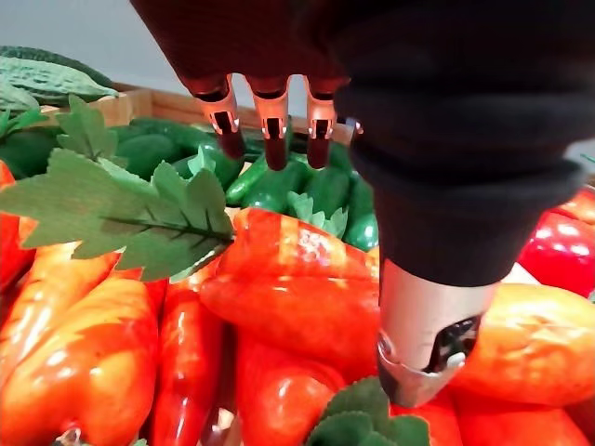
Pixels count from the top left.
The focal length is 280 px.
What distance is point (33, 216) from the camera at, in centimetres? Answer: 9.3
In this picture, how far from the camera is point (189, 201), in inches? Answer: 4.5
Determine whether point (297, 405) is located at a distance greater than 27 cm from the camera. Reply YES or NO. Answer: NO
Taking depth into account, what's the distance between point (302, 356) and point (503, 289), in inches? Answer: 3.8
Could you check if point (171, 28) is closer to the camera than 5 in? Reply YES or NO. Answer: YES
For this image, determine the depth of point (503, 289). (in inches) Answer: 5.2
